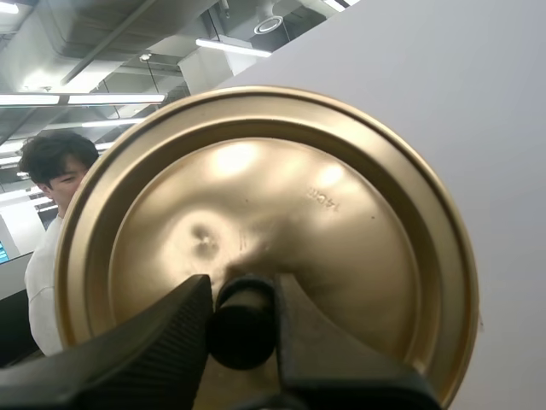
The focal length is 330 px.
**What's the distance from my viewpoint to the surface at 281,17? (in metres) A rough figure will do.**
4.1 m

**does the surface at 240,51 exceed 2.4 m in distance from the camera**
Yes

**How far is the surface at 28,27 from where the picture was taken? (in metres) A rough figure will do.**
3.1 m

**Give the 3D distance separating the surface at 145,85 and the surface at 520,336. (in metres) A rough figure will do.**
5.4 m

**Can you estimate how far the surface at 23,94 is from the surface at 281,17? (in metres) A rough figure will do.**
3.2 m

**From the camera's viewpoint, is the surface at 520,336 closer in than the surface at 145,85?**
Yes

**If you measured straight from the surface at 28,27 to the surface at 240,51 with a ruler, what would you get? (in metres) A rough figure will do.**
2.3 m

**At what distance from the camera does the surface at 194,65 appear? (in metres) A rough figure will do.**
4.7 m

